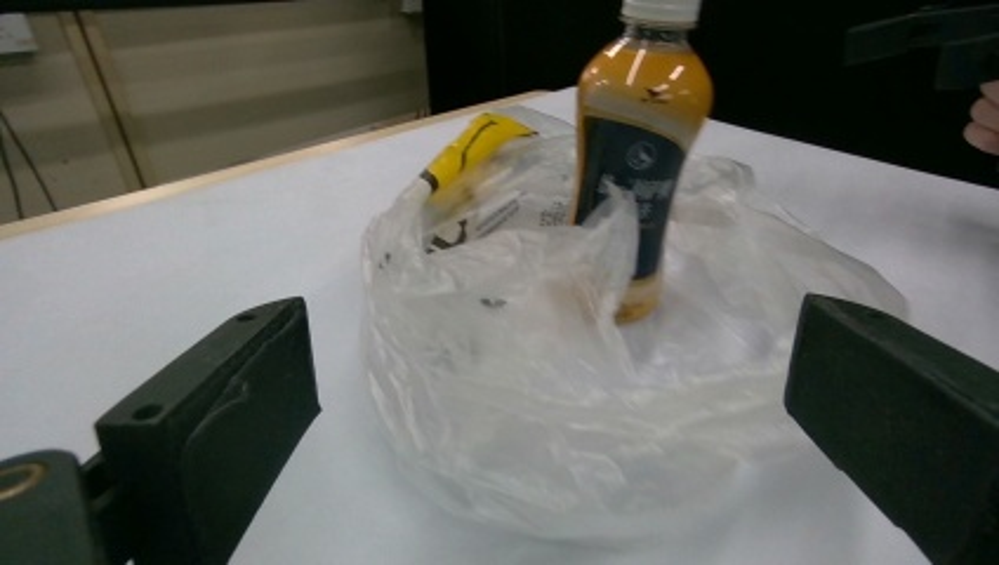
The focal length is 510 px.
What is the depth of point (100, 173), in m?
1.266
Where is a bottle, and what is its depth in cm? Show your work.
Pixel: (637, 142)
Endpoints: (575, 154), (683, 163)
Size in the image = √((683 − 575)² + (163 − 154)²) = 108 px
True size ≈ 5.0 cm
Depth = focal length × true size / size in the image = 510 × 5.0 / 108 = 23.6 cm
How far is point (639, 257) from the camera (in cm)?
26.0
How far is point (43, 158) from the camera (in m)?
1.171
